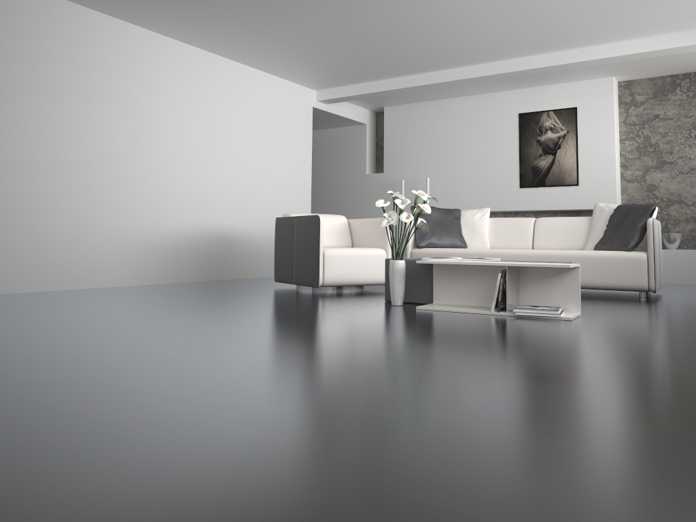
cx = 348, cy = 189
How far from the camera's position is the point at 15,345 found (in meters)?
2.42

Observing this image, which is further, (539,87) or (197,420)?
(539,87)

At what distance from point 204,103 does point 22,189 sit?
86.7 inches

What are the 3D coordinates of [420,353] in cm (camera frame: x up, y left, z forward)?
(-65, -28, 236)

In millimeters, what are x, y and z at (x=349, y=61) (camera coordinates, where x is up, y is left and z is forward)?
(1467, -12, 6876)

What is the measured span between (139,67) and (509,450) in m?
5.41

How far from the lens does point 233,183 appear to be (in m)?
6.82

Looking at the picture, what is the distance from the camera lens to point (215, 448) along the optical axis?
1250 millimetres

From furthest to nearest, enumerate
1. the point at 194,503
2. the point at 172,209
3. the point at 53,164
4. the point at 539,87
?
1. the point at 539,87
2. the point at 172,209
3. the point at 53,164
4. the point at 194,503

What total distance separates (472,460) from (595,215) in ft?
16.3

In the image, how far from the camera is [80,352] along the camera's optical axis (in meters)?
2.29

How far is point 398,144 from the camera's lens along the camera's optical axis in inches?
353

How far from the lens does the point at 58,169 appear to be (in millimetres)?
5077

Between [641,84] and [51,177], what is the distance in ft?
22.0

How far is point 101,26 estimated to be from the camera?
548 centimetres

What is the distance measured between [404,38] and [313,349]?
433 centimetres

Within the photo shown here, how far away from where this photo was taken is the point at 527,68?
6.62m

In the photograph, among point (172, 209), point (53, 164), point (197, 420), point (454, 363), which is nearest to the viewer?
point (197, 420)

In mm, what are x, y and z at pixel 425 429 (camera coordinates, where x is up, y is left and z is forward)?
(-559, -180, 1393)

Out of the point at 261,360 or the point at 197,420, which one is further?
the point at 261,360

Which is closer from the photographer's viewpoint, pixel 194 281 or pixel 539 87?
pixel 194 281

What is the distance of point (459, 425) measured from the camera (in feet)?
4.67

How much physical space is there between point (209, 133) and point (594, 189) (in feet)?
15.4
